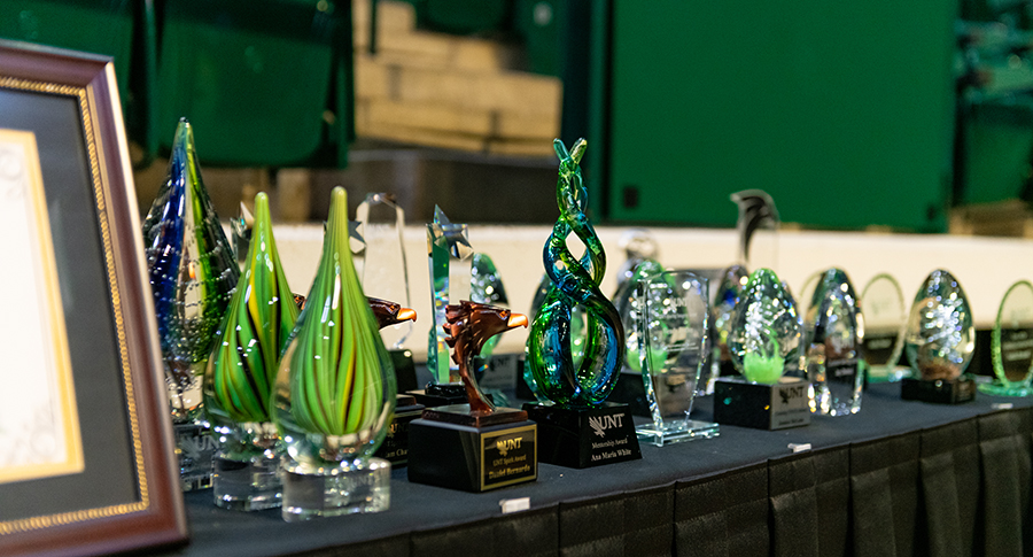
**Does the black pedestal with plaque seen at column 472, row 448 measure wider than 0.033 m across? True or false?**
true

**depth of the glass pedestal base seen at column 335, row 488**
1.16 m

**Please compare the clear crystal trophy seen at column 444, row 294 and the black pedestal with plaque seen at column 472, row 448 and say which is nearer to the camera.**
the black pedestal with plaque

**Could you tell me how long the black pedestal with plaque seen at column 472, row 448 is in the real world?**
0.12 m

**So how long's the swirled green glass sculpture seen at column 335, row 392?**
0.27 m

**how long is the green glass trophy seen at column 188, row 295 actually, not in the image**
0.34 m

